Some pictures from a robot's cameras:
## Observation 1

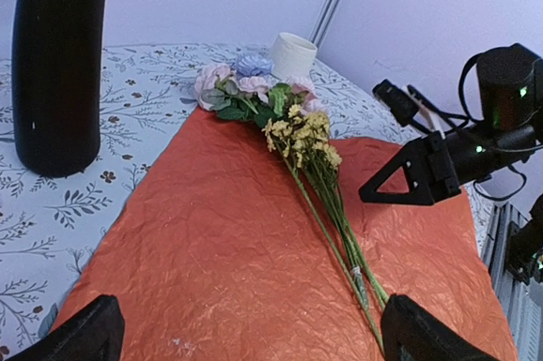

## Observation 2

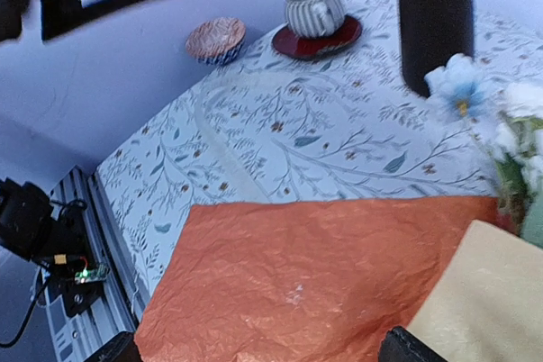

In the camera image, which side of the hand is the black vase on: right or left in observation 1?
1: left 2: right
1
